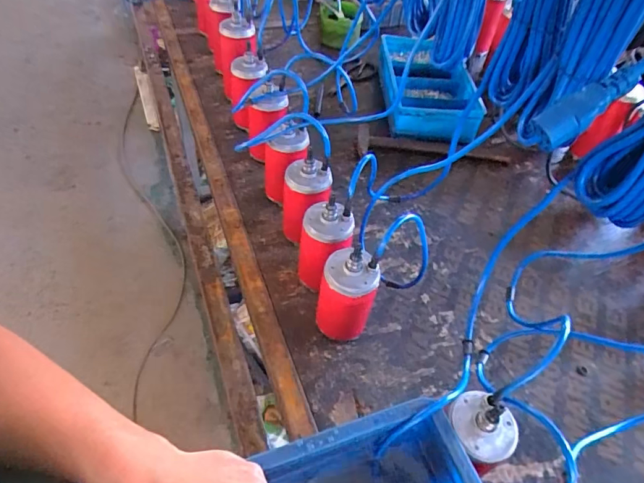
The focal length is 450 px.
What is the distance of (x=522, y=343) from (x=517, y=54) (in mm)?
429

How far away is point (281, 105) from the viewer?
826 millimetres

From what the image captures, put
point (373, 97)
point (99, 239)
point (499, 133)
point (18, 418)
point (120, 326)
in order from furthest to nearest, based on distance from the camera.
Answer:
1. point (99, 239)
2. point (120, 326)
3. point (373, 97)
4. point (499, 133)
5. point (18, 418)

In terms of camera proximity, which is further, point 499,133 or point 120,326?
point 120,326

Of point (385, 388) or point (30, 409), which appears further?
point (385, 388)

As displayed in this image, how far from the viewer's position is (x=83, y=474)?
343 mm

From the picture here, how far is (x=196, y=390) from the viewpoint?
141.8cm

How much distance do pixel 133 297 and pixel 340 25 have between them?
110.0 centimetres

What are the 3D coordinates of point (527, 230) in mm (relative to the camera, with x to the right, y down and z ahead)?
(386, -20, 836)

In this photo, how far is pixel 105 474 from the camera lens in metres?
0.35

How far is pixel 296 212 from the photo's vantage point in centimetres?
69.8

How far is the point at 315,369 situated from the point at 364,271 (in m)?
0.17

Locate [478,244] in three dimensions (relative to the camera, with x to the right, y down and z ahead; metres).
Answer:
(0.284, 0.005, 0.810)

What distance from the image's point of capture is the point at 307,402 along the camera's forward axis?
23.80 inches

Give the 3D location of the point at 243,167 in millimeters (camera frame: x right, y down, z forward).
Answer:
(-157, -149, 894)

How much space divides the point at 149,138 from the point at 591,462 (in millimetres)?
2075

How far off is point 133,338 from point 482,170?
46.77 inches

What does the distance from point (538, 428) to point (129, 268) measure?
1.42 meters

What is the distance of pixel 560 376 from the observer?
66.0 centimetres

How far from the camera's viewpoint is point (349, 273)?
1.913 feet

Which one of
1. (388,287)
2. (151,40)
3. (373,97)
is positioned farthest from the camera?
(151,40)

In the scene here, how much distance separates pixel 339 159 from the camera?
94.3 centimetres
